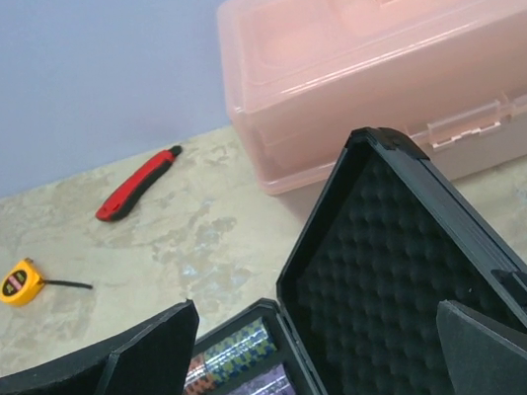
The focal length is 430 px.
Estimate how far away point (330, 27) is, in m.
0.39
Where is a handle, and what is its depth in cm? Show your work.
Pixel: (122, 200)
Edge pixels: (103, 220), (178, 145)
Size in the image = sqrt((178 - 103)^2 + (220 - 145)^2) = 106 px
Physical size: about 15.8 cm
Depth = focal length * physical size / size in the image = 430 * 15.8 / 106 = 64.1 cm
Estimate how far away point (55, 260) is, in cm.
63.1
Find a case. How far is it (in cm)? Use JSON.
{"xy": [491, 55], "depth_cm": 36.6}
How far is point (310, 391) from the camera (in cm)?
37.9
